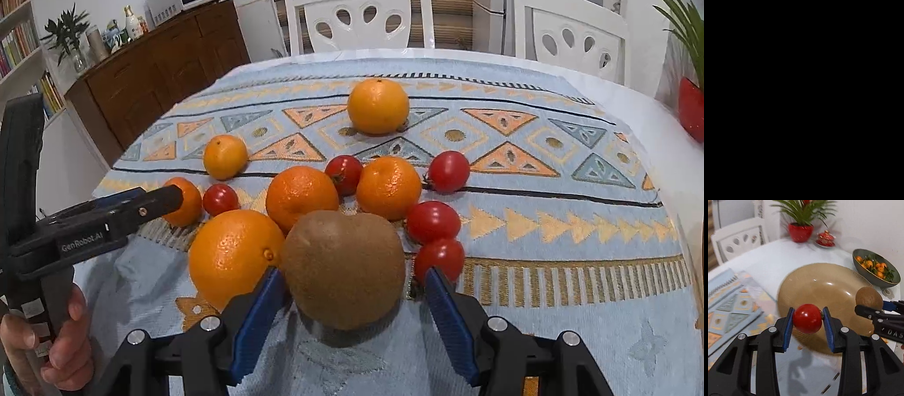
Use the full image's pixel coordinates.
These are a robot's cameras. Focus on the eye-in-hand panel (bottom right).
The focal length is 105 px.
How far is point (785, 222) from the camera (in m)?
0.60
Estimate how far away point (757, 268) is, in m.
0.39
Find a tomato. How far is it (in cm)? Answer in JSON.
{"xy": [807, 318], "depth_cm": 10.2}
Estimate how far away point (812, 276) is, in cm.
31.8
